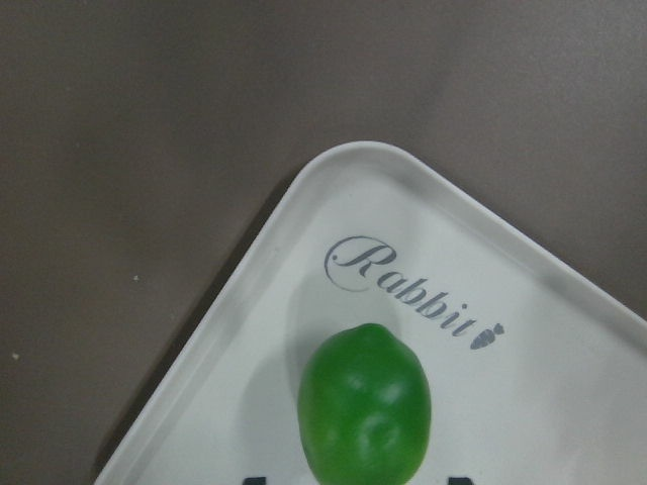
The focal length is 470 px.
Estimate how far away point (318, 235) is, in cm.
20.7
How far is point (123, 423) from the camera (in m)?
0.211
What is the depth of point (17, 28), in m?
0.189
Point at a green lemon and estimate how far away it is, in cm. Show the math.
Position in the image: (365, 398)
Edges: (297, 404), (430, 404)
Size in the image = 430 − 297 = 133 px
Actual size ≈ 5.0 cm
Distance = focal length × actual size ÷ size in the image = 470 × 5.0 ÷ 133 = 17.7 cm
